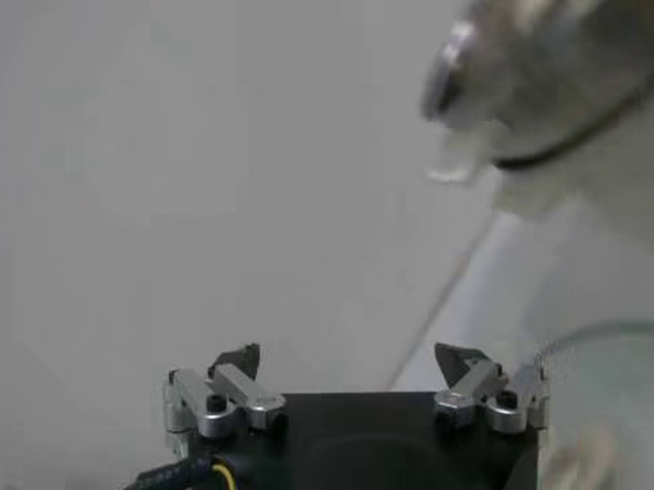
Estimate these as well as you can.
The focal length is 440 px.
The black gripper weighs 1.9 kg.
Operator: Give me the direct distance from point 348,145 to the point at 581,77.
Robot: 43.7 centimeters
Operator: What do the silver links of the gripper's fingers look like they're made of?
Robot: They appear to be made of metal.
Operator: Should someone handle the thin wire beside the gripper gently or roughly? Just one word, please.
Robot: Gently
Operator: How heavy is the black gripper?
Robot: The black gripper weighs 1.9 kg.
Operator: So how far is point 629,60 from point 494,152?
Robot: 8.7 centimeters
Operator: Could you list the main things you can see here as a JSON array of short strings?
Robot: ["black gripper with two silver-jointed fingers", "yellow wire", "blurry silvery object with a dark band", "curved rim of a pale round object", "plain grey surface"]
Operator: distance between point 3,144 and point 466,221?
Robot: 71.2 centimeters
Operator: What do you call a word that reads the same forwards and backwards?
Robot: A word that reads the same in both directions is called a palindrome.
